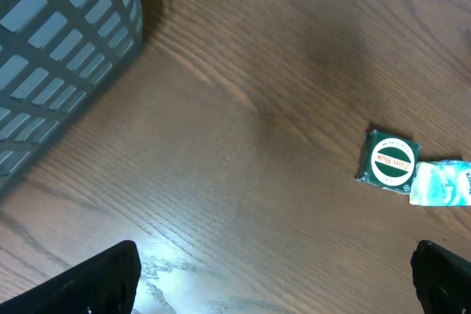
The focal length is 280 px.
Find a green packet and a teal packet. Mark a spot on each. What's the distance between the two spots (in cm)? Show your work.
Green packet: at (388, 158), depth ≈ 33.1 cm
Teal packet: at (442, 187), depth ≈ 33.2 cm
Offset in the image plane ≈ 7.4 cm
Depth offset = 33.2 - 33.1 = 0.1 cm
Straight-line distance = √(offset in the image plane² + depth offset²) = √(7.4² + 0.1²) = 7.4 cm
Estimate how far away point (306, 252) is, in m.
0.34
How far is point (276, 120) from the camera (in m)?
0.34
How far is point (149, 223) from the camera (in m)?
0.31
